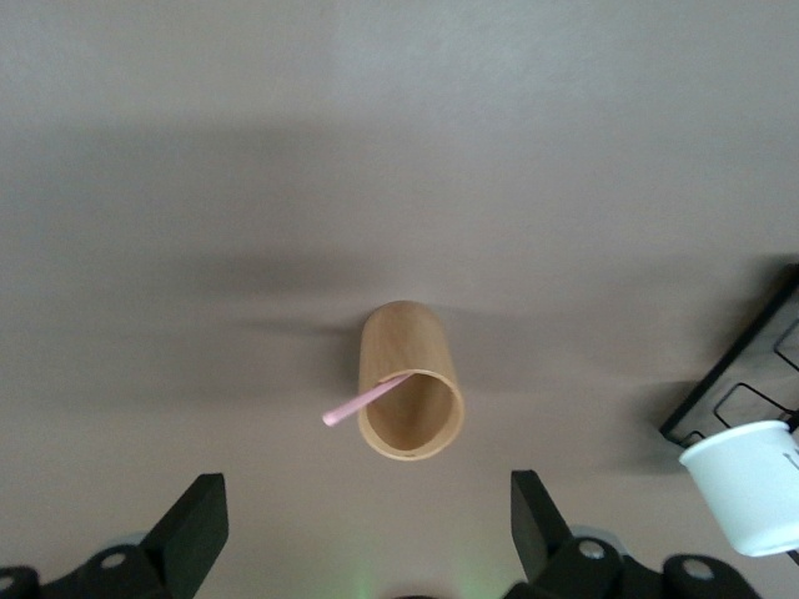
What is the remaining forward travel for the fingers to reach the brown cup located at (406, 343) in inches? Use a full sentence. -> Along where the gripper points, the separation between its tips and the brown cup located at (406, 343) is 8.5 inches.
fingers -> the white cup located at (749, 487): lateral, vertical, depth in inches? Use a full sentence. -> To land the fingertips on the white cup located at (749, 487), translate the gripper 11.7 inches to the right, 4.7 inches down and 8.4 inches forward.
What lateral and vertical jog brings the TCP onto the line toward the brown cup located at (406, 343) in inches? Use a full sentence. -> The lateral and vertical move bringing the gripper in line with the brown cup located at (406, 343) is 0.6 inches to the right and 0.1 inches up.
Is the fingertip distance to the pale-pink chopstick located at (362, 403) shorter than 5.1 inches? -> no
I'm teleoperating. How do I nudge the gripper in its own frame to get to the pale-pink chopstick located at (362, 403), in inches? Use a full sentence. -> Measured from the fingertips in the gripper's own frame, the pale-pink chopstick located at (362, 403) lies 0.6 inches to the left, 1.2 inches down and 6.7 inches forward.
